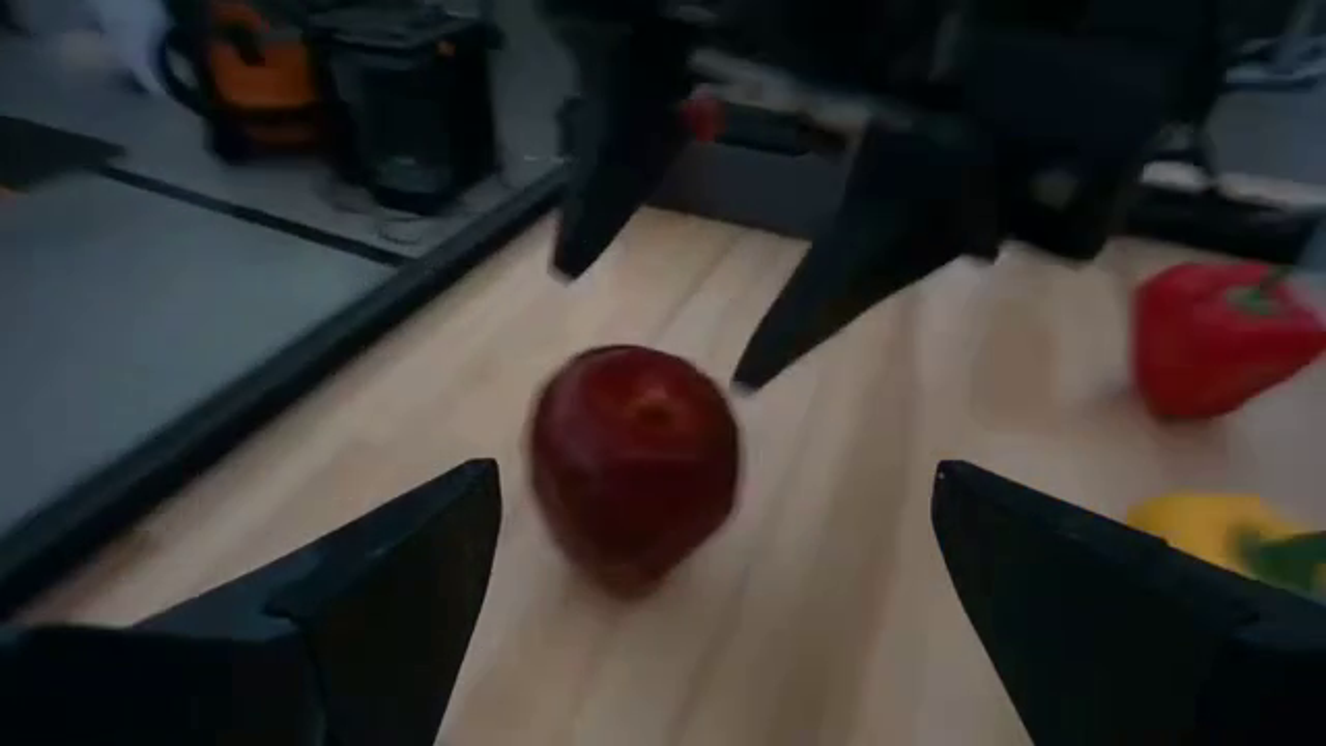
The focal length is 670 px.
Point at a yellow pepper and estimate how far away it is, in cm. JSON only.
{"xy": [1223, 527], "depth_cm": 18.9}
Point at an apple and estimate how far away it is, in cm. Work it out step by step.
Location: (632, 423)
Edges: (550, 379), (707, 536)
Size in the image = √((707 - 550)² + (536 - 379)²) = 222 px
True size ≈ 7.2 cm
Distance from the camera = focal length · true size / size in the image = 670 · 7.2 / 222 = 21.7 cm
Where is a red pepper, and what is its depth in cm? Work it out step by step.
Location: (1227, 332)
Edges: (1229, 264), (1229, 411)
Size in the image = 411 - 264 = 147 px
True size ≈ 7.0 cm
Distance from the camera = focal length · true size / size in the image = 670 · 7.0 / 147 = 31.9 cm
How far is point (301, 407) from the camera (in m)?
0.316
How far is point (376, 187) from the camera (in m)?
2.219
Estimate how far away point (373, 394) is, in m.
0.325
